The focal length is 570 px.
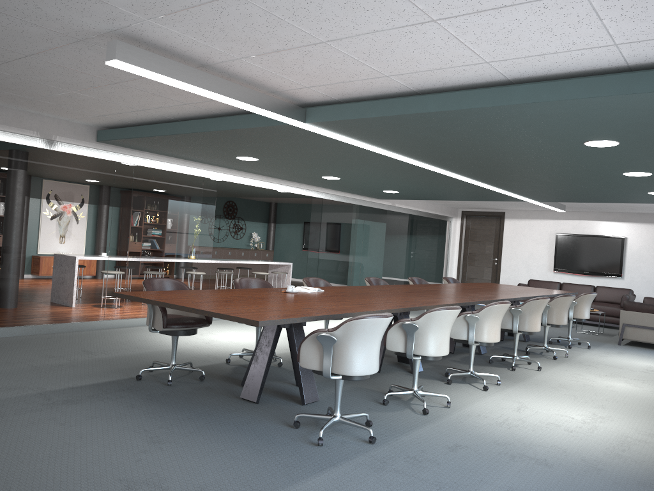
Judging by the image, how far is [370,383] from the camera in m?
4.73

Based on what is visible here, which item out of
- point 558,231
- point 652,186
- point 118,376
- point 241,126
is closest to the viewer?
point 118,376

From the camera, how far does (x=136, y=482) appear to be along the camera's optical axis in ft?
8.41

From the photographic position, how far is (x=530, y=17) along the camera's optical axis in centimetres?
248

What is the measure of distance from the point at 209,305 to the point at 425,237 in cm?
934

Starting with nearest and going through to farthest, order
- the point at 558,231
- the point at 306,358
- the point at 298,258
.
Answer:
the point at 306,358, the point at 558,231, the point at 298,258

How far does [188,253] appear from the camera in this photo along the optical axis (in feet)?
23.7

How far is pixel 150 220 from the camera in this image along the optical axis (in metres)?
6.75

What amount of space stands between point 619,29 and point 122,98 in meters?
3.62

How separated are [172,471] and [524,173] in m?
4.69

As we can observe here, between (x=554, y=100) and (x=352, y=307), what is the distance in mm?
1852

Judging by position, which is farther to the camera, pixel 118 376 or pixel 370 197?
pixel 370 197

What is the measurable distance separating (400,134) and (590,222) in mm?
8657

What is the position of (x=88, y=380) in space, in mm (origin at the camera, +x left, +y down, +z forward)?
(1769, 997, 4199)

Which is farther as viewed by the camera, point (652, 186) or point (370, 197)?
point (370, 197)

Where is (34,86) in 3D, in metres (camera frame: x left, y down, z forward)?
(2.29, -1.24, 4.44)

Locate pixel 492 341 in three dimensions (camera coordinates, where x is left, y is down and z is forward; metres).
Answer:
(-1.42, 0.82, 4.84)

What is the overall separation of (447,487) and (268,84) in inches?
107

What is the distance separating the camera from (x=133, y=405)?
367 centimetres

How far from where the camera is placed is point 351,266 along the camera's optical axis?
33.3 feet

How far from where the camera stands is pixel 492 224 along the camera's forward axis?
1289cm

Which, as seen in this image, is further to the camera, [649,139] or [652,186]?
[652,186]

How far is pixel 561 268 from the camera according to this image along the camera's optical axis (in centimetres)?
1181
